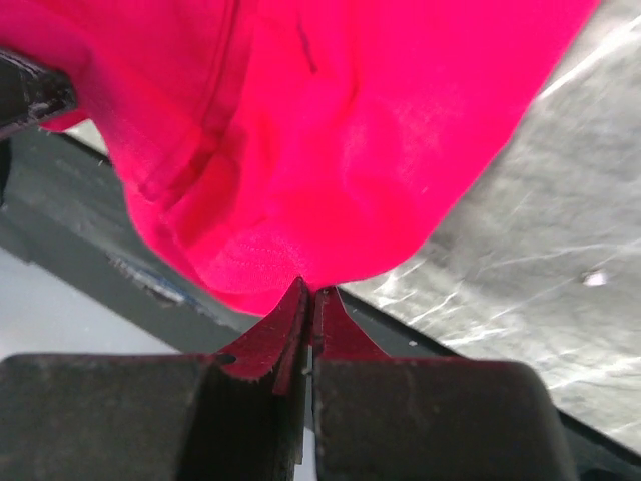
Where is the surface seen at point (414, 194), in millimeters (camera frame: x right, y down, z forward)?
(36, -18, 163)

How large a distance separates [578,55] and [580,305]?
0.350 feet

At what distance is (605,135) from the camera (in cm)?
14.7

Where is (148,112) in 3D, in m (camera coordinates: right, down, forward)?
(-0.071, -0.050, 0.155)

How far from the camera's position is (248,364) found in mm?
72

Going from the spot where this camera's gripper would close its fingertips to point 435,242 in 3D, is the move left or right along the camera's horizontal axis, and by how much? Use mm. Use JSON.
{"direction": "right", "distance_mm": 57}

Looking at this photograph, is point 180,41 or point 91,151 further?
point 91,151

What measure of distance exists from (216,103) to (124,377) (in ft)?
0.557

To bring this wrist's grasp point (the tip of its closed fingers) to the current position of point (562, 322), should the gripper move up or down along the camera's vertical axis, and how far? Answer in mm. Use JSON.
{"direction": "down", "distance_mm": 21}

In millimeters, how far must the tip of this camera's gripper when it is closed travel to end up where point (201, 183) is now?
68

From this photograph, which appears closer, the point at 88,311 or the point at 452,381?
the point at 452,381

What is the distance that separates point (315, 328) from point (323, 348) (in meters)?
0.015

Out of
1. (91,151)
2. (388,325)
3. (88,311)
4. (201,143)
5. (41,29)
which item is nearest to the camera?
(41,29)

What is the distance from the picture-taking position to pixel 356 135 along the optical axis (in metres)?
0.164

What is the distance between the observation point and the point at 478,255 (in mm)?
185

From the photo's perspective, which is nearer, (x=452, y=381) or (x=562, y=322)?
(x=452, y=381)

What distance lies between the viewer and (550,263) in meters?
0.174

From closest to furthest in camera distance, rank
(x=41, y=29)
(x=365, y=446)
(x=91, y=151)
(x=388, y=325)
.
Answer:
(x=365, y=446), (x=41, y=29), (x=388, y=325), (x=91, y=151)

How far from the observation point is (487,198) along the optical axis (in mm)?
172

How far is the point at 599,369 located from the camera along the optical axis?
188 millimetres

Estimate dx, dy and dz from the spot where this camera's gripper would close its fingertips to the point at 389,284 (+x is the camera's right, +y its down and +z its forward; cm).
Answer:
(3.7, 0.6, 6.0)

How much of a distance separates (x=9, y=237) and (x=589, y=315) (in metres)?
0.393

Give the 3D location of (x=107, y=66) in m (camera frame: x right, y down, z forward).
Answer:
(-0.083, -0.065, 0.147)

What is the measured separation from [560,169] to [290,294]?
0.119 m

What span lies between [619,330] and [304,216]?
151 mm

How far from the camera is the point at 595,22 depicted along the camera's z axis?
0.438ft

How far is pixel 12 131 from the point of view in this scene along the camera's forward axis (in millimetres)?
137
